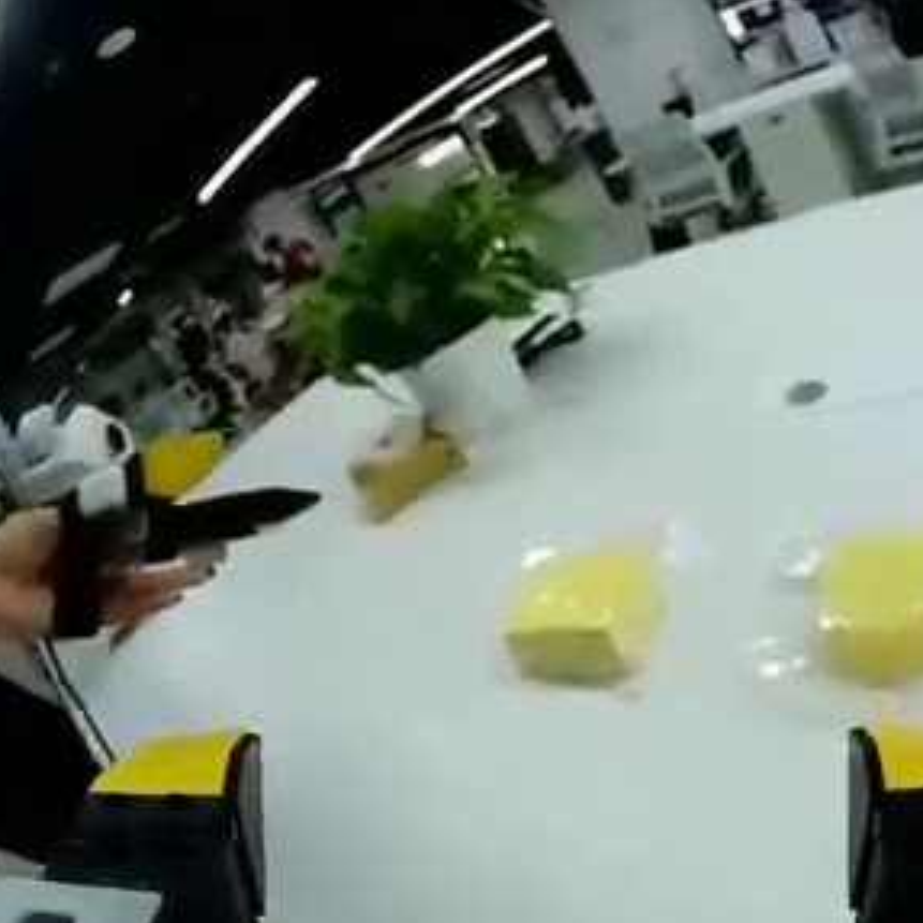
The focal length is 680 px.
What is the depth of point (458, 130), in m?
5.430
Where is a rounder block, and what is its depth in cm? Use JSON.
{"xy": [892, 603], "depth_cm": 29.8}
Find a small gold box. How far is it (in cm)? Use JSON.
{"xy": [403, 461], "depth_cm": 79.7}
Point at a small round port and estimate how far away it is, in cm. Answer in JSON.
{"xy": [805, 393], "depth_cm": 57.7}
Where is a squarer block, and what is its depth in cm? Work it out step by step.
Position in the image: (590, 609)
Opposite edges: (506, 614), (660, 614)
Span in pixels = 660 - 506 = 154 px
Actual span ~ 10.2 cm
Depth = focal length * actual span / span in pixels = 680 * 10.2 / 154 = 45.0 cm
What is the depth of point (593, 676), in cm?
41.6
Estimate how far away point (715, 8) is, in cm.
509.2
